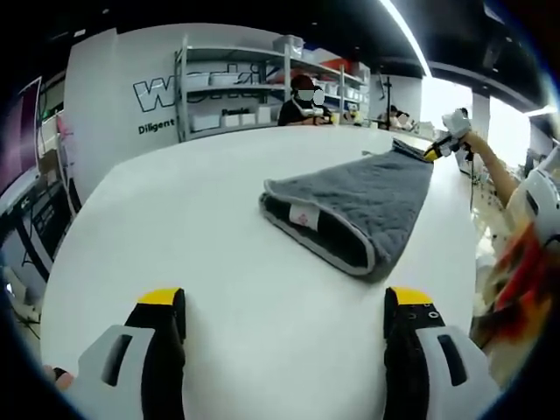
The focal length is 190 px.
Which has the lower depth value, the surface at (x=223, y=144) or the surface at (x=247, y=360)? Answer: surface at (x=247, y=360)
Which has the lower depth value, the surface at (x=297, y=322) or the surface at (x=188, y=114)? Answer: surface at (x=297, y=322)
Which has the lower depth value, the surface at (x=324, y=66) or the surface at (x=290, y=224)? Answer: surface at (x=290, y=224)
How far does the camera sit from the surface at (x=220, y=105) in m? Just the number. Answer: 2.333
